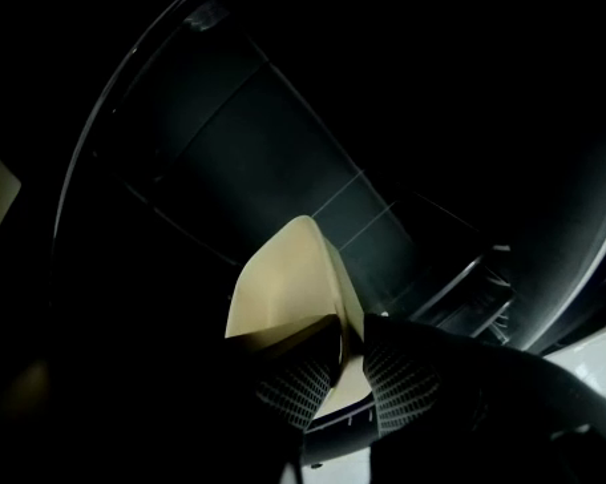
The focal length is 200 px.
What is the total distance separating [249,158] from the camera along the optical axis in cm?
28.3

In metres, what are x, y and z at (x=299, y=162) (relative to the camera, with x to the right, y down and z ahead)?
(-0.008, -0.116, 0.286)

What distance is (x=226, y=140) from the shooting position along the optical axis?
271 millimetres

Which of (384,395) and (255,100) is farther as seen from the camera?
(255,100)

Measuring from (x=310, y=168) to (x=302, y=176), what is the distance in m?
0.017

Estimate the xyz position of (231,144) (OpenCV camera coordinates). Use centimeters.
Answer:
(-10.8, -13.8, 27.3)

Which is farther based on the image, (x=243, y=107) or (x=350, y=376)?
(x=243, y=107)

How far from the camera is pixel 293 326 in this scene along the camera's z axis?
99 millimetres

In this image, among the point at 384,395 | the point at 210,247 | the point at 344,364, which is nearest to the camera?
the point at 384,395

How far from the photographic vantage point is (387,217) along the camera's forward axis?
0.308 meters

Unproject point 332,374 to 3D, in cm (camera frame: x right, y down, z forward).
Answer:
(1.4, 7.5, 10.5)

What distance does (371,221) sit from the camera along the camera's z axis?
0.315 meters

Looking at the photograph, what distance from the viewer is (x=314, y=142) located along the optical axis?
27.2 centimetres

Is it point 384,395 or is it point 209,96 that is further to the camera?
point 209,96

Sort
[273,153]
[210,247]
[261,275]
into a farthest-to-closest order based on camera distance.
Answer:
[210,247], [273,153], [261,275]

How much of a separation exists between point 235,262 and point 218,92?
0.900ft

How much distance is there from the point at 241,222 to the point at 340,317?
10.42 inches

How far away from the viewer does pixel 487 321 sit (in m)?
0.125

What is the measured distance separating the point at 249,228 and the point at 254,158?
11.2 centimetres

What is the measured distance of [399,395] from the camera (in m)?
0.072

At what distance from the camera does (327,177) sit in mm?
295

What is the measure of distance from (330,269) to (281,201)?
0.215m
